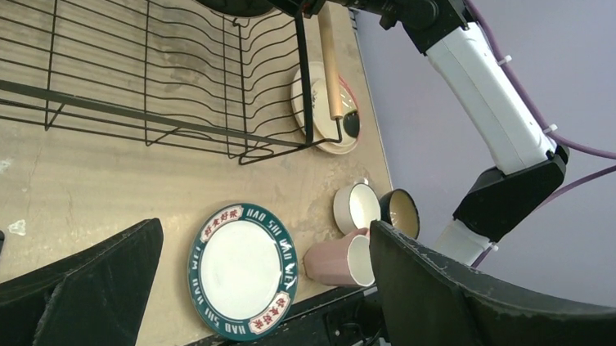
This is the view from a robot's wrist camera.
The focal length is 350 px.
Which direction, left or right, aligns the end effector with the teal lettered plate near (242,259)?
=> left
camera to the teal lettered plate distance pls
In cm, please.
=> 54.8
